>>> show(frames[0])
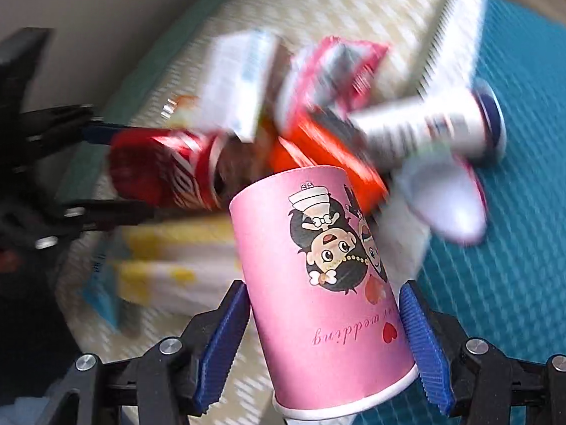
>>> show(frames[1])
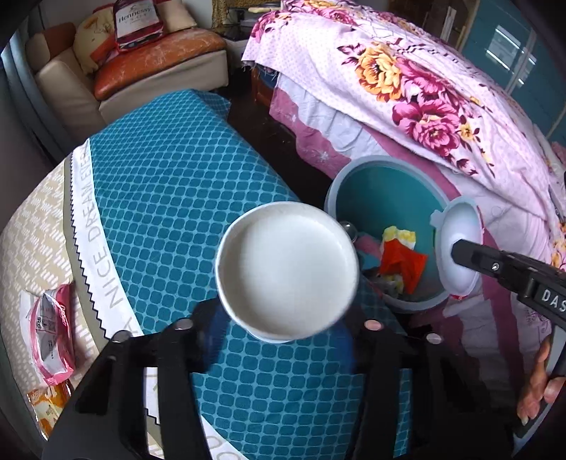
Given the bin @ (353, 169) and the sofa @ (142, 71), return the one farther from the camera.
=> The sofa
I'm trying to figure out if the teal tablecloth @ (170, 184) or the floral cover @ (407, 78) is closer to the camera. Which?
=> The teal tablecloth
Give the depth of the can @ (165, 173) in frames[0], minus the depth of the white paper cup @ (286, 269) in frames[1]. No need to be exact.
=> 9 centimeters
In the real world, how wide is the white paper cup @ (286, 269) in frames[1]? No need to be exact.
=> 6 centimeters
